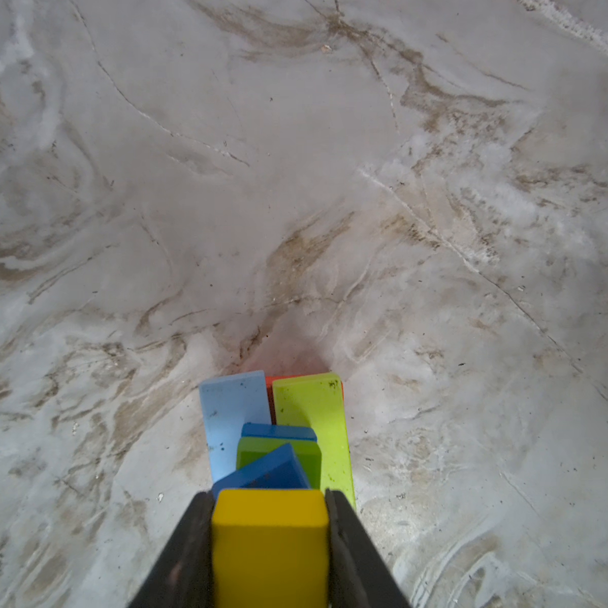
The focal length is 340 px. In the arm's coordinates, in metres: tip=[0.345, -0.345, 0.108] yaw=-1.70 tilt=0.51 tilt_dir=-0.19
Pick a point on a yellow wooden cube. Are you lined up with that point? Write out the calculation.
Yellow wooden cube: at (270, 542)
Spot straight below the gripper: (271, 518)
Offset right in the picture ≈ 0.000 m
Offset up in the picture ≈ 0.002 m
Picture right, in the arm's axes = (cos(yaw), sin(yaw)) = (cos(-1.70), sin(-1.70)) = (-0.129, -0.992)
Picture up, in the arm's axes = (-sin(yaw), cos(yaw)) = (0.992, -0.129)
Move = offset right × picture right + offset up × picture up = 0.000 × (-0.129, -0.992) + 0.002 × (0.992, -0.129) = (0.002, 0.000) m
Goal = tip + move = (0.345, -0.345) + (0.002, 0.000) = (0.347, -0.345) m
Distance to move = √(0.002² + 0.000²) = 0.002 m
Lined up (within 0.02 m)? 0.002 < 0.02, so yes
